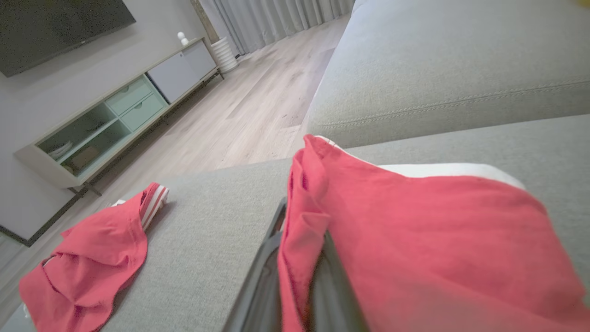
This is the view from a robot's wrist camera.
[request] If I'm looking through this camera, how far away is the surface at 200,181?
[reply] about 38 centimetres
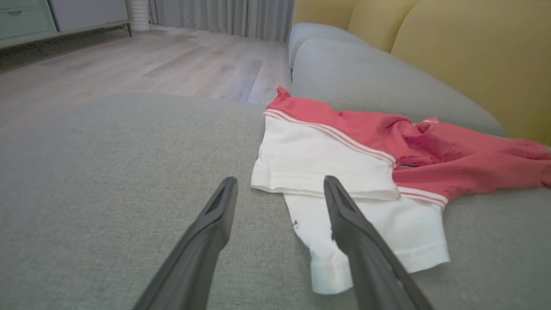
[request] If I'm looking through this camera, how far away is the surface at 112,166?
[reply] about 21 centimetres
